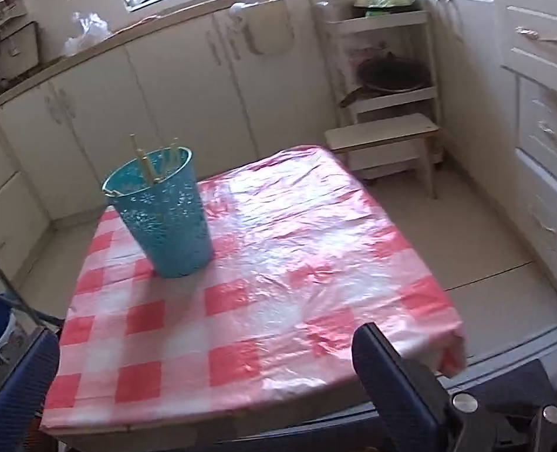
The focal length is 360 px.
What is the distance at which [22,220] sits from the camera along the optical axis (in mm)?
1386

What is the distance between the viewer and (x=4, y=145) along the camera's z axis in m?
1.315

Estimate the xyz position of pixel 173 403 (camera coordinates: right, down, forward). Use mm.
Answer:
(-104, 188, 337)

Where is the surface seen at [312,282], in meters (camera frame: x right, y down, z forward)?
(0.044, 0.071, 0.451)

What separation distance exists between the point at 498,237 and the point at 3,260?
6.151ft

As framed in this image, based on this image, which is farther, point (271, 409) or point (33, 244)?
point (33, 244)

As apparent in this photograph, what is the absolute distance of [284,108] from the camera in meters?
1.413

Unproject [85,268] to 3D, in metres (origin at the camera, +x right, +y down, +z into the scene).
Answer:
(-0.338, 0.077, 0.570)

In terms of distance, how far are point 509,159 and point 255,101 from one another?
37.94 inches

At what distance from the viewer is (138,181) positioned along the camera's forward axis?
518mm

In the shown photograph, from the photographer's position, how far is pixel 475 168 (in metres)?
1.116

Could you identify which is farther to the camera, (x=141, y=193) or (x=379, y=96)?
(x=379, y=96)

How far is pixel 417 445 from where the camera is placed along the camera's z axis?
7.6 centimetres

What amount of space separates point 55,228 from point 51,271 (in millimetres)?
370

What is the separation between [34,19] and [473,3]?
206.4 centimetres

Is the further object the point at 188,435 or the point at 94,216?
the point at 94,216

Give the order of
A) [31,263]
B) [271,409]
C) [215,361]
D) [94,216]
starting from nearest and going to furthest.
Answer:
[271,409] → [215,361] → [31,263] → [94,216]

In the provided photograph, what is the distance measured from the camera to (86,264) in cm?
57.9

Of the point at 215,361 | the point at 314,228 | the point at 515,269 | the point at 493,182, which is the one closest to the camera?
the point at 215,361

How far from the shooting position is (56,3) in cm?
140.7

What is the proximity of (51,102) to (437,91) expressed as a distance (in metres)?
1.559

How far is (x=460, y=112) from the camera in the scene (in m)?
1.102

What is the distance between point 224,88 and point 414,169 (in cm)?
81.7
